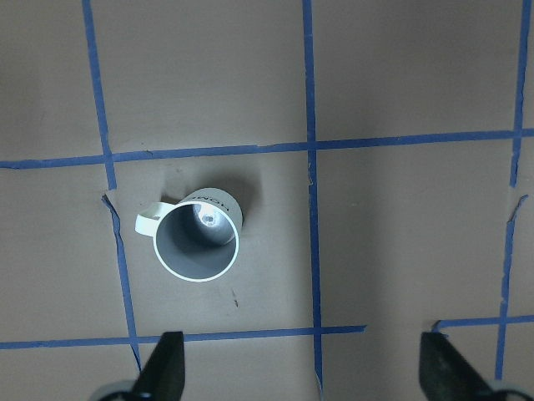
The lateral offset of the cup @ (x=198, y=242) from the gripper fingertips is 10 cm left.
